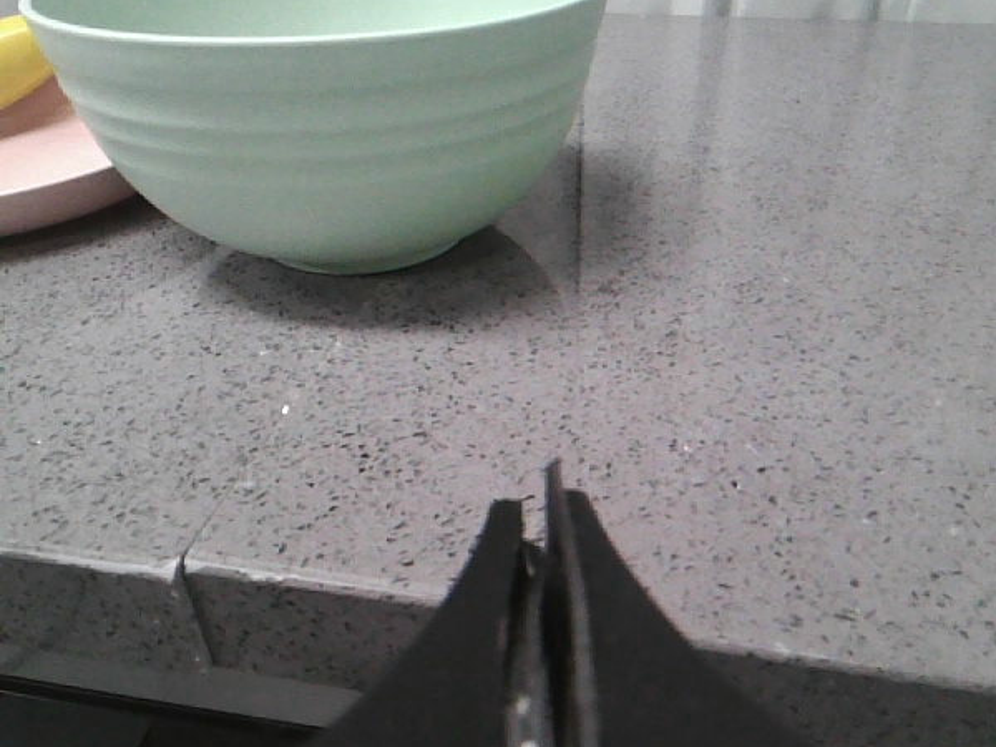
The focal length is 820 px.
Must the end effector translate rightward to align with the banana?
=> No
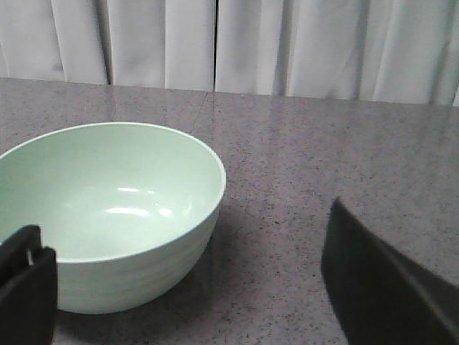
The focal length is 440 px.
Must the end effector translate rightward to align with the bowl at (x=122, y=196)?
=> No
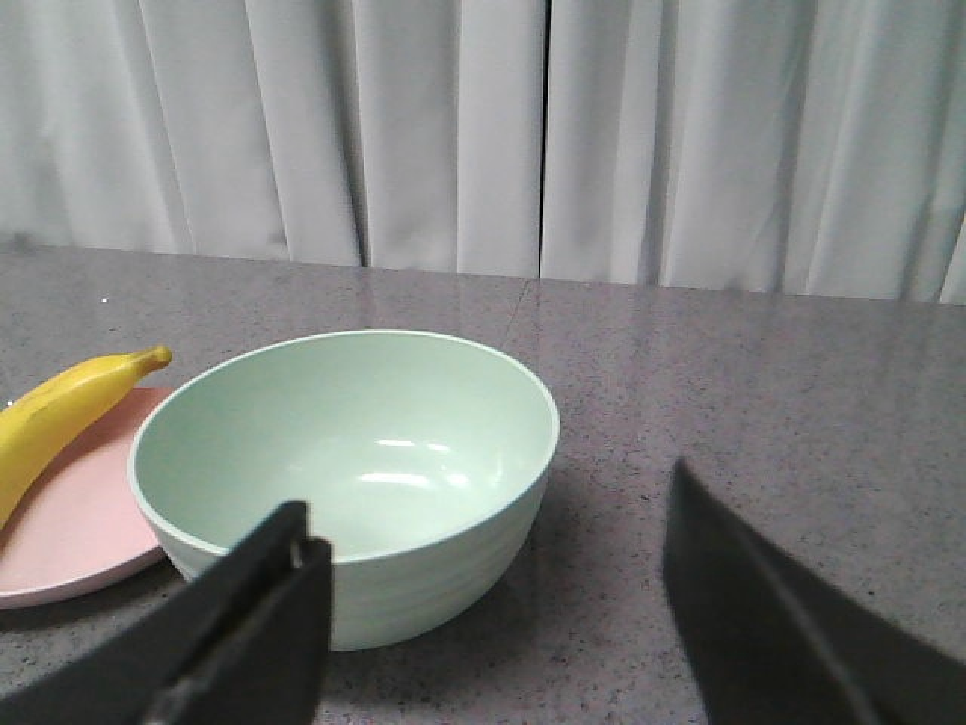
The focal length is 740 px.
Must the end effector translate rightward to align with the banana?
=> No
